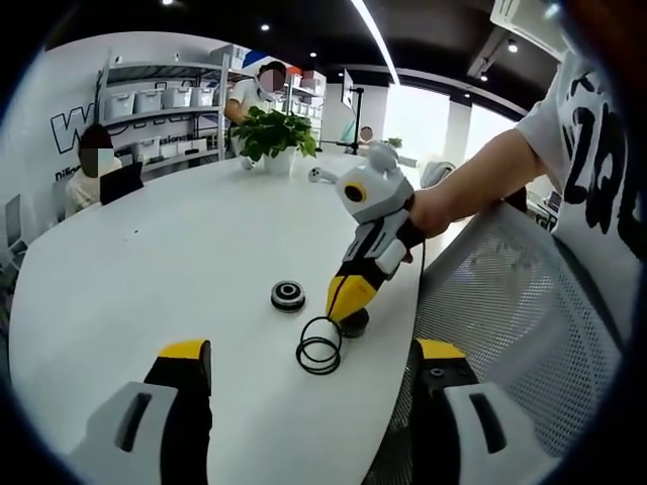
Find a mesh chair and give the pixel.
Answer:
[505,304]

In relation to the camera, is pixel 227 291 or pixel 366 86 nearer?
pixel 227 291

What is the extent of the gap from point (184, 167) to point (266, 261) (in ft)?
9.162

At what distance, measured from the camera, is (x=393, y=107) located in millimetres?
4175

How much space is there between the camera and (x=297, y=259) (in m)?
0.356

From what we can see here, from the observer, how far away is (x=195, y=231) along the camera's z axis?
15.84 inches

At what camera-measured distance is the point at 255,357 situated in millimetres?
196

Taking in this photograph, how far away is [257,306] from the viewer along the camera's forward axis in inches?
10.14

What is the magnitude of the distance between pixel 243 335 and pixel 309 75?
16.273 feet

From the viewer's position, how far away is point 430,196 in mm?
239

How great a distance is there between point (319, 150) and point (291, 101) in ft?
6.650

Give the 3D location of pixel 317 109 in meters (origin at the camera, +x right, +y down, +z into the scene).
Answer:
(-0.037, -2.865, 3.847)

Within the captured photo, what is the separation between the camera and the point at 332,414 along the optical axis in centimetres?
15.0

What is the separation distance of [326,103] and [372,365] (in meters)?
5.878

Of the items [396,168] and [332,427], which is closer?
[332,427]

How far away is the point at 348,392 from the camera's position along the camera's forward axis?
0.172 metres

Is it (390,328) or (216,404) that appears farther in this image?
(390,328)

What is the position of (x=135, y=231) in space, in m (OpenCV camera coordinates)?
(-0.443, -0.034, 0.375)
